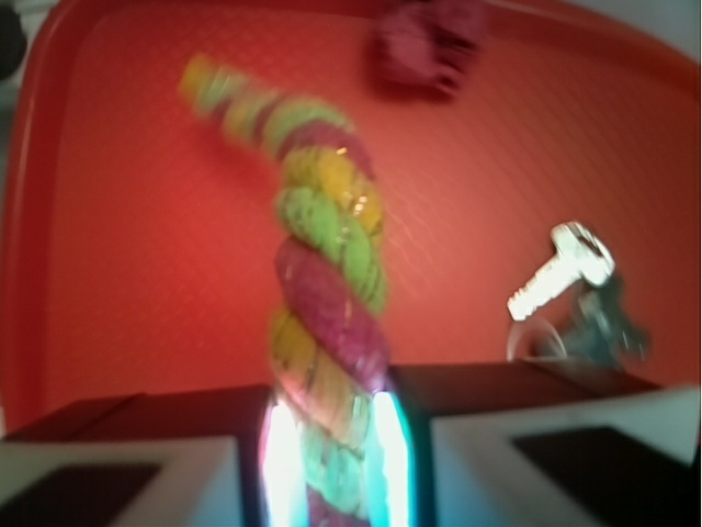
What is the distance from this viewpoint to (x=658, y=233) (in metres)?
0.172

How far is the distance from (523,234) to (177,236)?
16.3 cm

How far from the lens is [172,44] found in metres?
0.159

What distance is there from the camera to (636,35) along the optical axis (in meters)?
0.158

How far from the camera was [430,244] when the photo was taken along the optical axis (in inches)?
6.64

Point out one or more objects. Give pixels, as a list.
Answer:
- rope (324, 298)

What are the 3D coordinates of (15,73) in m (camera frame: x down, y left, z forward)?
(-0.097, 0.157, 0.158)

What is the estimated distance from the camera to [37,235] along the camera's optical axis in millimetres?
161

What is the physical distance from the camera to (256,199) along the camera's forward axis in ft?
0.542

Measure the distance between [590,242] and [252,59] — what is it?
18.2 centimetres

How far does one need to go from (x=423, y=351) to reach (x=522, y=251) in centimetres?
6.7

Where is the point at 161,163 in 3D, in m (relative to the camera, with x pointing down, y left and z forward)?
(-0.049, 0.079, 0.163)

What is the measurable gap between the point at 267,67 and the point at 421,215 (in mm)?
98

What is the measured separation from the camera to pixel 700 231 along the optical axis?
0.172m

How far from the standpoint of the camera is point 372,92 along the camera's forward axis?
0.536 feet
